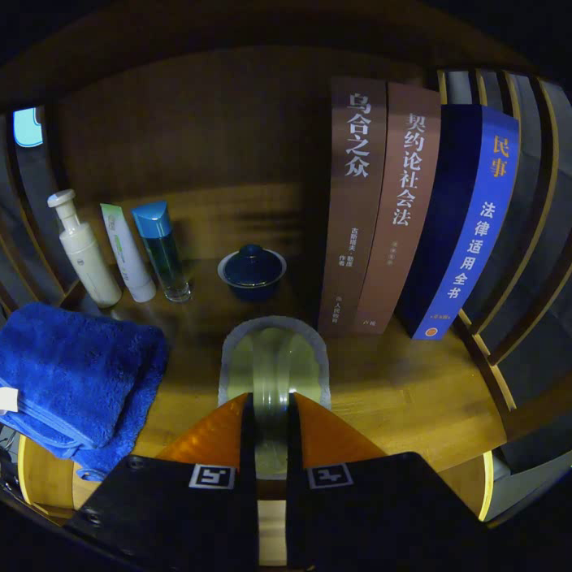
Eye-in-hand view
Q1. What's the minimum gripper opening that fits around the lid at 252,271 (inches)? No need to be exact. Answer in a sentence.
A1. The real width of the lid at 252,271 is roughly 3 inches.

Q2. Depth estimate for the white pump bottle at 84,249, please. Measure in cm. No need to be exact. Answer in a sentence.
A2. The white pump bottle at 84,249 is at a depth of 25 centimeters.

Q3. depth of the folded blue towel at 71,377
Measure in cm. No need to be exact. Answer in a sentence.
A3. Along the camera's viewing axis, the folded blue towel at 71,377 is 16 centimeters out.

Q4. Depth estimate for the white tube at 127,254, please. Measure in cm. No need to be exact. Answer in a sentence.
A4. The camera is separated from the white tube at 127,254 by 27 centimeters.

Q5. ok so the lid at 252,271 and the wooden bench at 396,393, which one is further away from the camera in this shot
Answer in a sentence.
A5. In this photo, of the lid at 252,271 and the wooden bench at 396,393, the more distant one is the lid.

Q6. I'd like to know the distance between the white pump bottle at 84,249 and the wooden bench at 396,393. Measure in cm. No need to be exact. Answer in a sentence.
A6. A straight line from the white pump bottle at 84,249 to the wooden bench at 396,393 would be 38 centimeters long.

